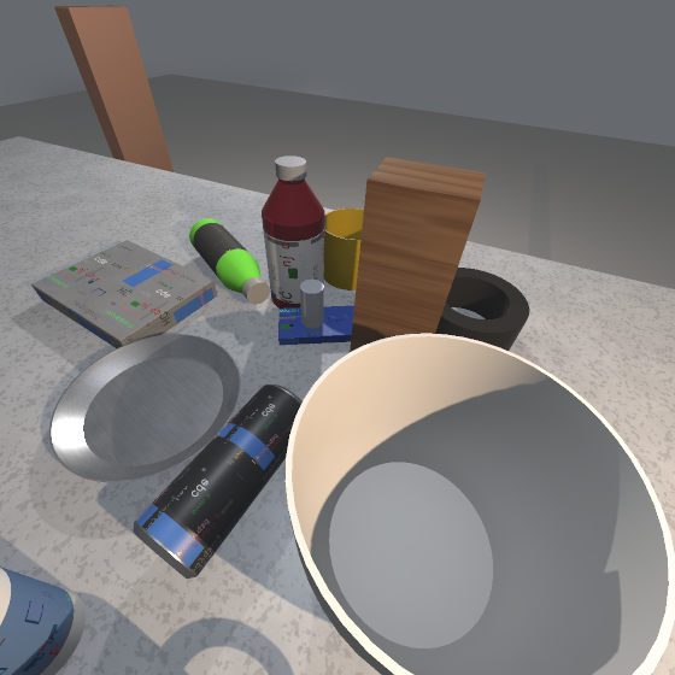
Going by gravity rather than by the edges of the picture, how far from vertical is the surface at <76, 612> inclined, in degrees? 1 deg
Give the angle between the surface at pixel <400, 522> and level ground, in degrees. 0 deg
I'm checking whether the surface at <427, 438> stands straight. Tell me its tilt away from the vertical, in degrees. 15 deg
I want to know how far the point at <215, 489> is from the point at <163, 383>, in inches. 6.1 inches
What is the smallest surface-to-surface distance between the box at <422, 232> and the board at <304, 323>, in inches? 0.2 inches
